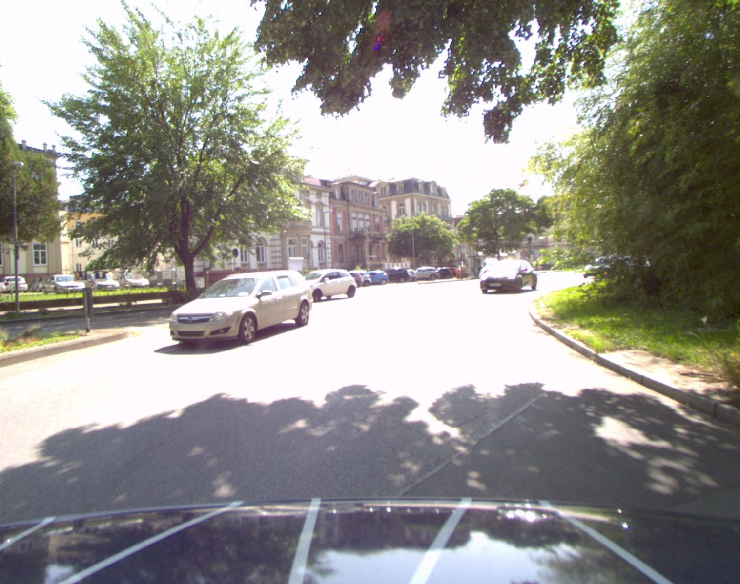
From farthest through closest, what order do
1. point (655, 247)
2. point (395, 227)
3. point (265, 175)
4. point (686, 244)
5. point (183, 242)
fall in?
1. point (395, 227)
2. point (265, 175)
3. point (183, 242)
4. point (655, 247)
5. point (686, 244)

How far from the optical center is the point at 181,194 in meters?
22.2

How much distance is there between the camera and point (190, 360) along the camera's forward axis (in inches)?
320

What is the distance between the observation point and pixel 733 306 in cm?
862

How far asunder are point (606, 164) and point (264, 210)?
16.0m

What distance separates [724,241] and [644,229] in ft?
4.40

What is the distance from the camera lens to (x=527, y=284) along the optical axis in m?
21.9

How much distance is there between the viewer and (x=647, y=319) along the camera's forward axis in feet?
32.8

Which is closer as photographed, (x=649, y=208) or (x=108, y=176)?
(x=649, y=208)

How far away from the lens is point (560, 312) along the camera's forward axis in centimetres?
1250

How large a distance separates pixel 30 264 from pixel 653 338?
4842 cm

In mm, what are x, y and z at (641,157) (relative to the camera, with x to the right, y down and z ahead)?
(5871, -2994, 10551)

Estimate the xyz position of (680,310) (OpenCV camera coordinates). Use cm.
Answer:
(634, 35, 1019)

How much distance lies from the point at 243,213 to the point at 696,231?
1681cm

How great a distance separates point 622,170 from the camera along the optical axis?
10.6m

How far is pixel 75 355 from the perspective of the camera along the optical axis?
28.4 ft

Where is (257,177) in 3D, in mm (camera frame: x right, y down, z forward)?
(-5959, -5907, 22147)

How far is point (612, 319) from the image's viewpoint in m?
10.5

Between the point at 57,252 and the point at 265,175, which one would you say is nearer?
the point at 265,175

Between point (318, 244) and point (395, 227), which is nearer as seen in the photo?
point (318, 244)

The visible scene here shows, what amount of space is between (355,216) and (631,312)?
52929 millimetres

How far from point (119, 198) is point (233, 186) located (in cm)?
624

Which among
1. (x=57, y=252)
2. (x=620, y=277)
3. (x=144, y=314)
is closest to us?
(x=620, y=277)
